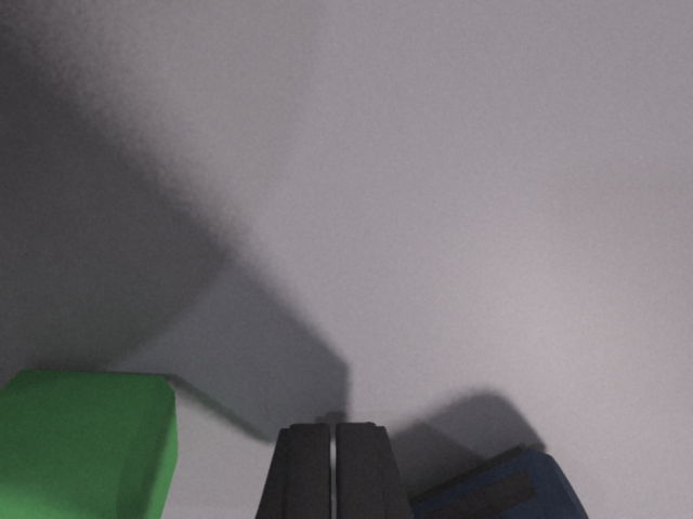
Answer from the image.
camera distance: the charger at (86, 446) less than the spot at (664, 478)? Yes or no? yes
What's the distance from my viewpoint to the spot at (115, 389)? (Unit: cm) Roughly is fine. The spot at (115, 389) sits about 9 cm away.
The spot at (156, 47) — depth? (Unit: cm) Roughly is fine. 7 cm.
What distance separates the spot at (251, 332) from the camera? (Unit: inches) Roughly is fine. About 4 in.
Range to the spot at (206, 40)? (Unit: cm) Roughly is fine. It's about 7 cm away.
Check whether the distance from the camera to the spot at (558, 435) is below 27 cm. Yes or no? yes
